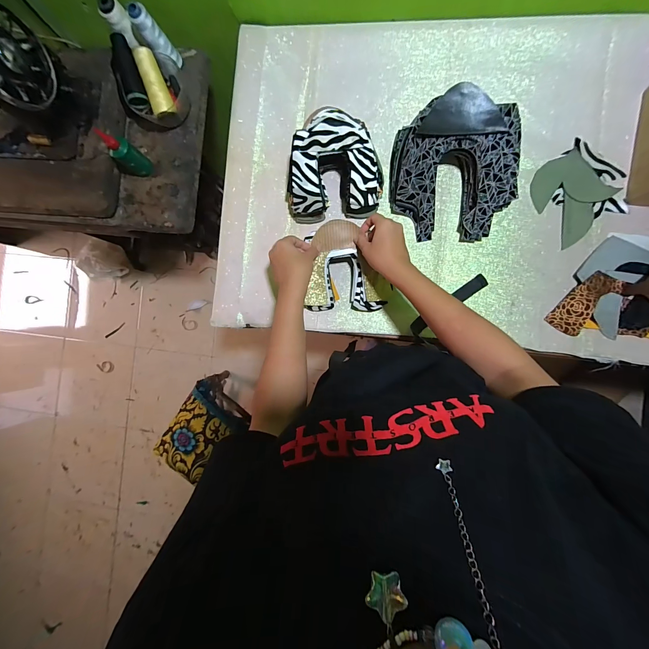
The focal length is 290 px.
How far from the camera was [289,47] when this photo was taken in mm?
577

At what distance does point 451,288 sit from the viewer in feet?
1.793

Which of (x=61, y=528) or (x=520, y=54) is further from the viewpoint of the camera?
(x=61, y=528)

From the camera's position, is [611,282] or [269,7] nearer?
[611,282]

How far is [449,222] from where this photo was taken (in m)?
0.548

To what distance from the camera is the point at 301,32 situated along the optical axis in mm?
573

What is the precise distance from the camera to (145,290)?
4.797 feet

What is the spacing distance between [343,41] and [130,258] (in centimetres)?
128.3

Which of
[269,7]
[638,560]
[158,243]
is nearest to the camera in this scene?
[638,560]

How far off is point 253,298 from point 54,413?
62.70 inches

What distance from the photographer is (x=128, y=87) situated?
21.69 inches

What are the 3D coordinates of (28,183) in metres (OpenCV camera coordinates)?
(-0.650, -0.309, 0.644)

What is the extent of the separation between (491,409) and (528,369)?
0.148m

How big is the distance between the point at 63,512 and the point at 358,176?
1.987 meters

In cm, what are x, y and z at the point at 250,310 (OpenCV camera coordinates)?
(-15.2, -2.9, 60.1)

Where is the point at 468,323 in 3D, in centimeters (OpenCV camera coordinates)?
(17.8, -0.1, 36.4)

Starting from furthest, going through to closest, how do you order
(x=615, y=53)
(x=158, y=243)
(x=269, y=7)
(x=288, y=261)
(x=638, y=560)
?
(x=158, y=243) > (x=269, y=7) > (x=615, y=53) > (x=288, y=261) > (x=638, y=560)

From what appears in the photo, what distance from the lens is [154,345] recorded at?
1.440 metres

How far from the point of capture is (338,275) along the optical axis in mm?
593

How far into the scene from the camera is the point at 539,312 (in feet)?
1.723

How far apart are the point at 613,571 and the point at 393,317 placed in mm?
436

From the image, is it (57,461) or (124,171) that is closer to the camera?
(124,171)

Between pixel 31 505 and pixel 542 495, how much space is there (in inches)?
85.62
